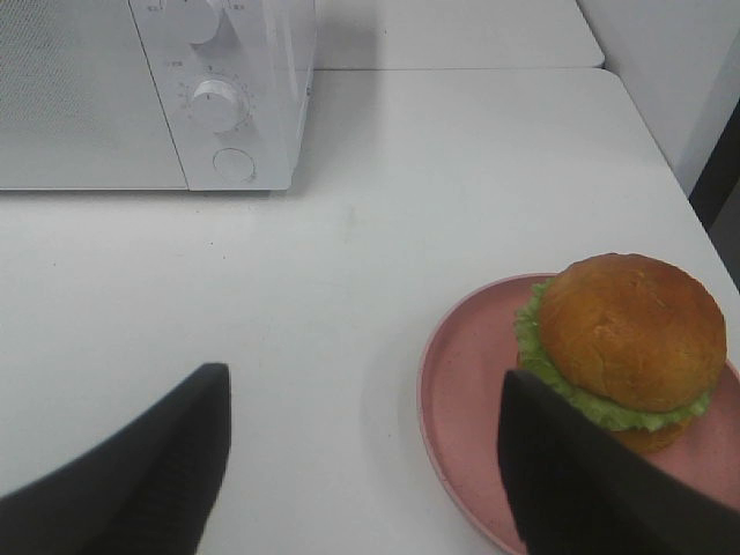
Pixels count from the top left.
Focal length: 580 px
In gripper-forward terms, how far away is the burger at (631, 330) from the tips? Use inches.

~7.0 inches.

In gripper-forward terms, how far away is the pink plate at (463, 382) from the tips? Use inches.

~9.1 inches.

To get my fingers lined up with the burger at (631, 330), which way and how far do I move sideways? Use inches.

5.8 inches right.

How far should the hand move laterally to line up with the pink plate at (463, 382)? Use inches.

2.6 inches right.

